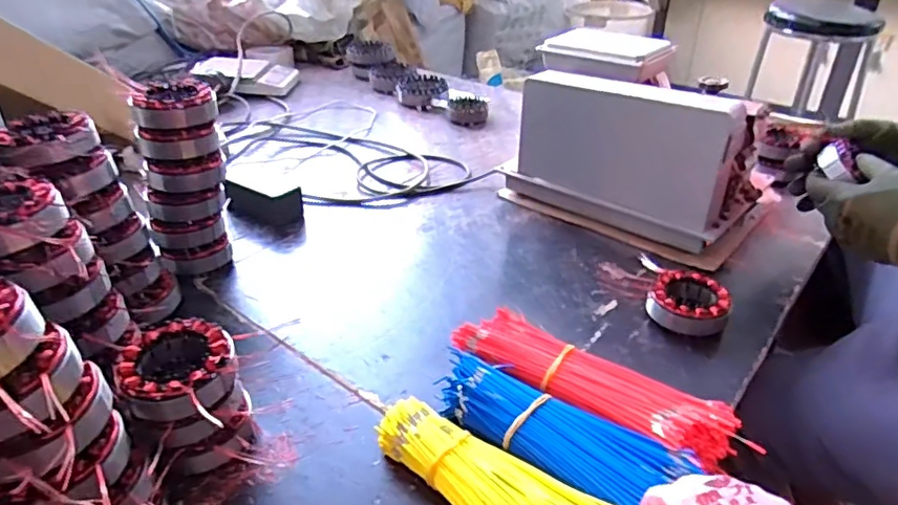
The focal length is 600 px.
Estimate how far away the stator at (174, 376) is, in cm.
49.4
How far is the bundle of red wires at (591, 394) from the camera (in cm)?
57.9
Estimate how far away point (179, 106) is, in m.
0.68
